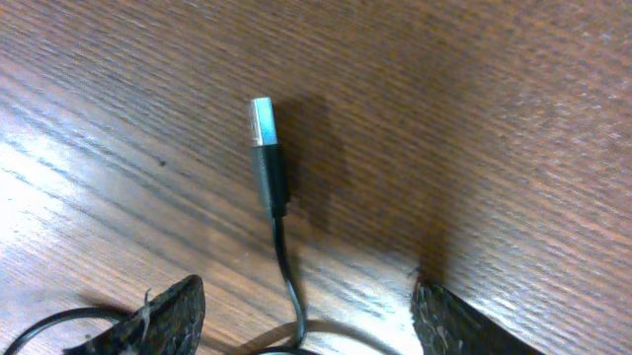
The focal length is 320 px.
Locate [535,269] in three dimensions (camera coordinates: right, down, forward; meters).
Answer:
(0.064, 0.027, 0.092)

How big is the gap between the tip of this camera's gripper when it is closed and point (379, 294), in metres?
0.02

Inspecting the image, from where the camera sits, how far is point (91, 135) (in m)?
0.10

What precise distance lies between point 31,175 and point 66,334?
0.06m

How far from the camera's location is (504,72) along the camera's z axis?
8.5cm

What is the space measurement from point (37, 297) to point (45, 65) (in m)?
0.09

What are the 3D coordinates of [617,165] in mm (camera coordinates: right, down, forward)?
(81, -3, 84)

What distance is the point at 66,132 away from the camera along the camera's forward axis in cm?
10.6

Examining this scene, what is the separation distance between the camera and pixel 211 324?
111 millimetres

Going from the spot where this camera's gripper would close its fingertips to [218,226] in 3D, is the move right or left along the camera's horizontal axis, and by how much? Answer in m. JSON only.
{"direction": "left", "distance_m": 0.030}

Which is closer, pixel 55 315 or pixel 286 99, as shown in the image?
pixel 286 99

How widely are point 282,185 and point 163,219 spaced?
4.6cm

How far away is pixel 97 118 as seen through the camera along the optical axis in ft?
0.34

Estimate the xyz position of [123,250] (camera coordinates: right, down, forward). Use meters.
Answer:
(-0.066, 0.026, 0.111)

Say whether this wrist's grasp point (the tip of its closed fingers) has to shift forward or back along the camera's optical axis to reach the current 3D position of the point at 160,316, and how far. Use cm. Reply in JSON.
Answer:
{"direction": "back", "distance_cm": 2.6}

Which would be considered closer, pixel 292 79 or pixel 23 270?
pixel 292 79

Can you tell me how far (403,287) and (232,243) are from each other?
56 millimetres

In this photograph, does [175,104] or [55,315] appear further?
[55,315]

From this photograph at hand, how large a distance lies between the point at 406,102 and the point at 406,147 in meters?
0.01

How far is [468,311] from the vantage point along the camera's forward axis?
7.2 centimetres

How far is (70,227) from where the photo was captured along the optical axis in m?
0.11

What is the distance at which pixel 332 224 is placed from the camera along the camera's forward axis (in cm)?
9.8

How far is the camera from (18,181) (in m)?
0.11

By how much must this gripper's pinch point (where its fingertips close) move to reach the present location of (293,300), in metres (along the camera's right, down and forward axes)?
(-0.006, 0.005, 0.008)

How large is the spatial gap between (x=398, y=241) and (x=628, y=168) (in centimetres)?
6.3
